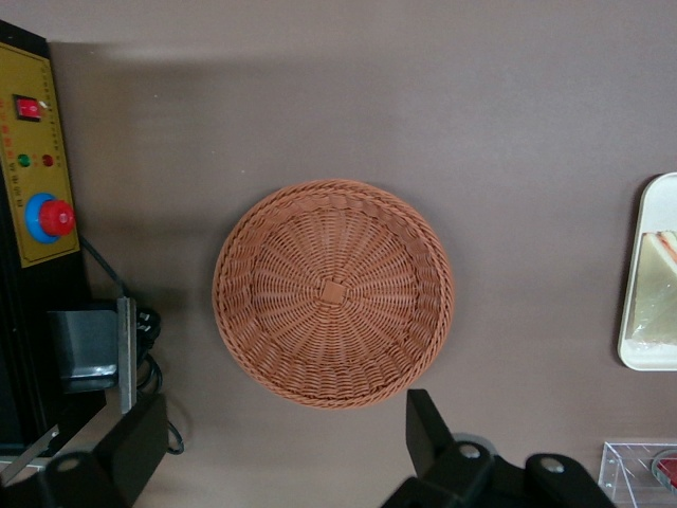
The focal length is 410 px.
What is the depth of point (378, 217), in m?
0.505
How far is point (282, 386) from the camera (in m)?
0.530
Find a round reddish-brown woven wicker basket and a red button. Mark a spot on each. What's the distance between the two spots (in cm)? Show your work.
Round reddish-brown woven wicker basket: pixel (332, 295), depth: about 53.9 cm
Red button: pixel (57, 217), depth: about 47.9 cm
Offset across the image: about 33.7 cm
Depth offset = 53.9 - 47.9 = 6.0 cm
Straight-line distance = sqrt(offset across the image^2 + depth offset^2) = sqrt(33.7^2 + 6.0^2) = 34.2 cm
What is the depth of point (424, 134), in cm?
50.3
